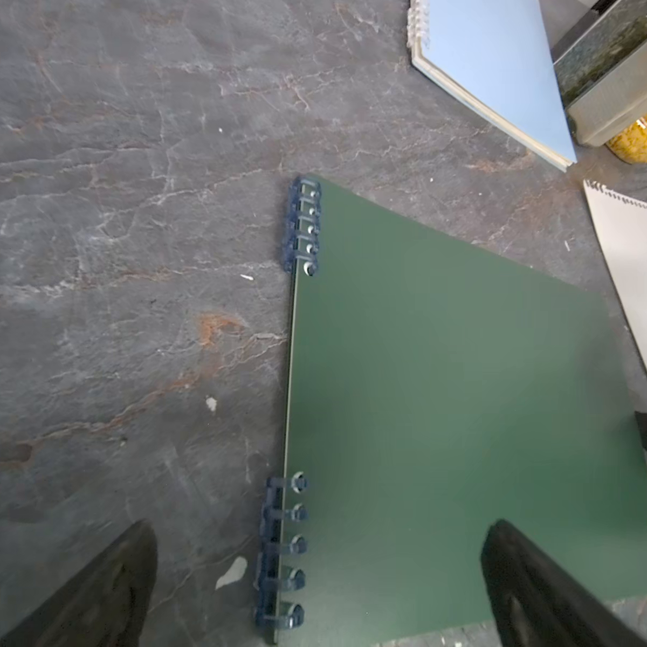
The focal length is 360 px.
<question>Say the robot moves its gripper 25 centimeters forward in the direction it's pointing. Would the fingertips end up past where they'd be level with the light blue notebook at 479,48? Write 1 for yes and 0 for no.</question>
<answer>0</answer>
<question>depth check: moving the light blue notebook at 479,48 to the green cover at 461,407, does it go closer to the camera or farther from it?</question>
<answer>closer</answer>
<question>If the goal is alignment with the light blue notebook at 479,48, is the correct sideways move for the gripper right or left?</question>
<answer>right</answer>
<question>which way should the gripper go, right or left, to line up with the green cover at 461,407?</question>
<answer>right</answer>
